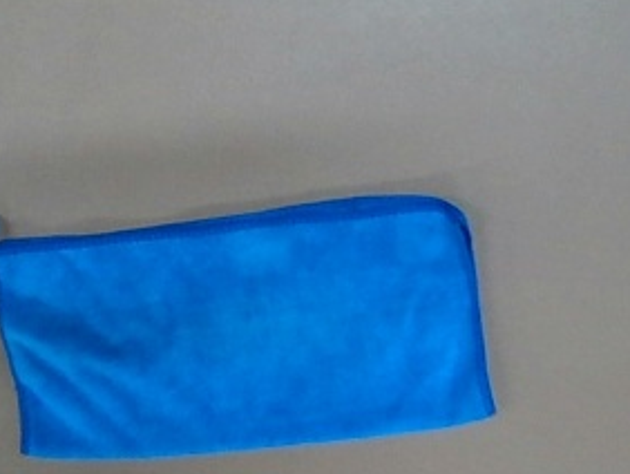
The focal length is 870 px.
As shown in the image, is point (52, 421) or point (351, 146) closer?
point (351, 146)

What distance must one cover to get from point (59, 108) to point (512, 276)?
286 millimetres

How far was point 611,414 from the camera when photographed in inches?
21.24

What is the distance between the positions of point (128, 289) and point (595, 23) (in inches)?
12.39

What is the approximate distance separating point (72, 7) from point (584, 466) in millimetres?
417

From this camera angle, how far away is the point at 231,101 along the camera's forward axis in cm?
50.2

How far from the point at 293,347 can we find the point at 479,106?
0.182m

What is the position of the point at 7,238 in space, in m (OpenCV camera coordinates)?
(-0.185, 0.001, 0.520)

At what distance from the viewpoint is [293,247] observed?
0.517 m

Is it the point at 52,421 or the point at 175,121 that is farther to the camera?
the point at 52,421

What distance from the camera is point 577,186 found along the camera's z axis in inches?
20.01

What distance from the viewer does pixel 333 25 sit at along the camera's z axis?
0.490 m

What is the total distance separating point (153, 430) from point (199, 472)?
4.2cm

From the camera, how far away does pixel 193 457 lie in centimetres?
55.0

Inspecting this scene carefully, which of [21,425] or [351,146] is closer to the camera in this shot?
[351,146]

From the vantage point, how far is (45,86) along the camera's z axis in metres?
0.499

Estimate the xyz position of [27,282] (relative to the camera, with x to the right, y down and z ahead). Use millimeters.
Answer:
(-173, 28, 523)

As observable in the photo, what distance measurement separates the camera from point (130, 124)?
0.505 metres

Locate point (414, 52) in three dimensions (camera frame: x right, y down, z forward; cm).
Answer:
(5.7, -10.5, 49.3)

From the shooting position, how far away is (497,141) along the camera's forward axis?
0.504 m
